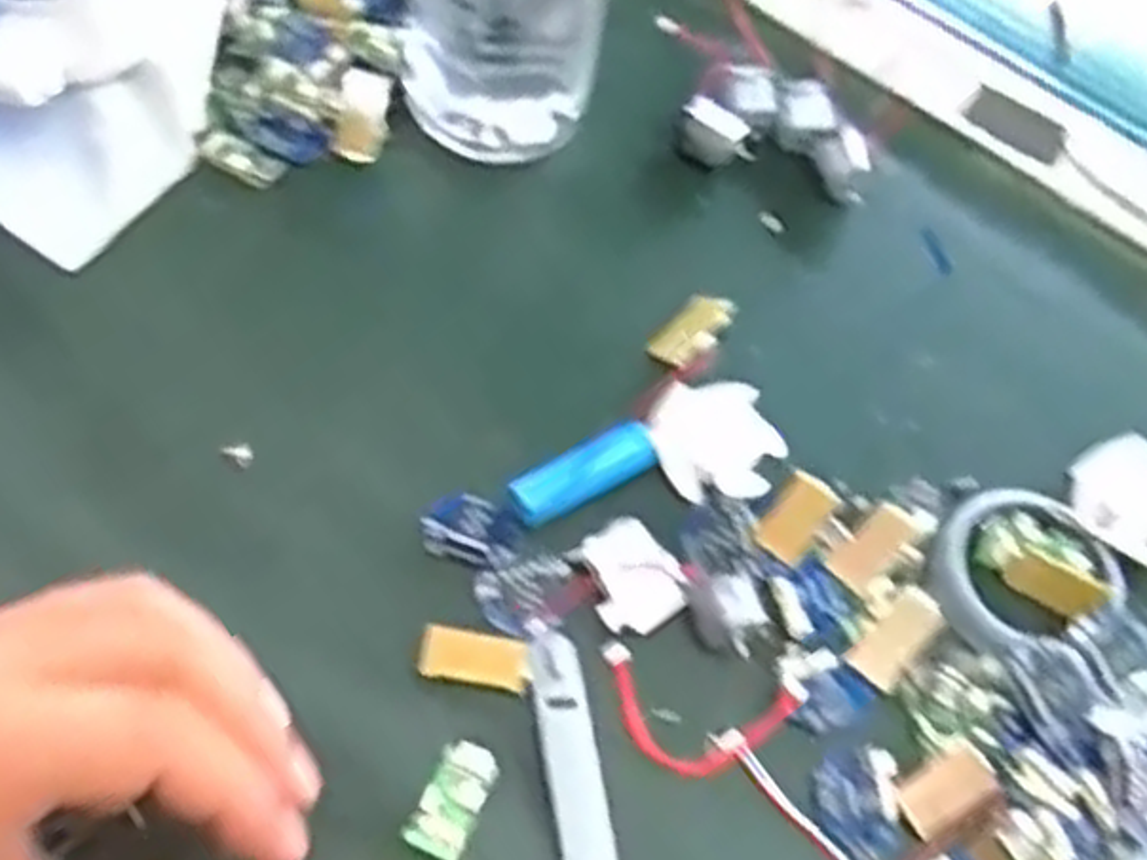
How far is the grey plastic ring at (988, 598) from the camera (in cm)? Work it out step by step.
Endpoints: (927, 575), (1124, 575)
Actual size ~ 6.2 cm
Size in the image = 1124 - 927 = 197 px
Focal length ~ 1310 px
Depth = focal length * actual size / size in the image = 1310 * 6.2 / 197 = 41.2 cm
